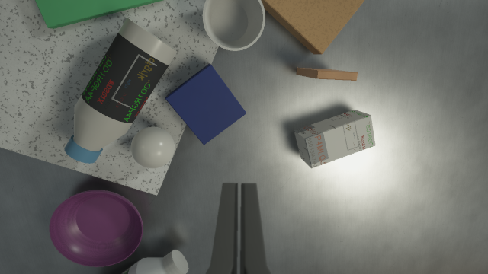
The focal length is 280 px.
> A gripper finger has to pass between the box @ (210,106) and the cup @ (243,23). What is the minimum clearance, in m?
Approx. 0.019 m
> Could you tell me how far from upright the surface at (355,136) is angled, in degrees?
Approx. 90°
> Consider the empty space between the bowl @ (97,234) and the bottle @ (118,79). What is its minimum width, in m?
Approx. 0.035 m
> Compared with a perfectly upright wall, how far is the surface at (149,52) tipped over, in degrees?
Approx. 73°
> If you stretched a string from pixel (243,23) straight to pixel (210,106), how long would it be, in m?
Approx. 0.089 m
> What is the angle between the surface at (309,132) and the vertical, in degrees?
Approx. 1°
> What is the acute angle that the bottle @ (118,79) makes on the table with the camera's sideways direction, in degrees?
Approx. 55°
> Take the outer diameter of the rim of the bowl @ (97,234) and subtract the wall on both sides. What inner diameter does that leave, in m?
Approx. 0.091 m
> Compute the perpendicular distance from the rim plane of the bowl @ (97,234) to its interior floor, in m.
Approx. 0.021 m
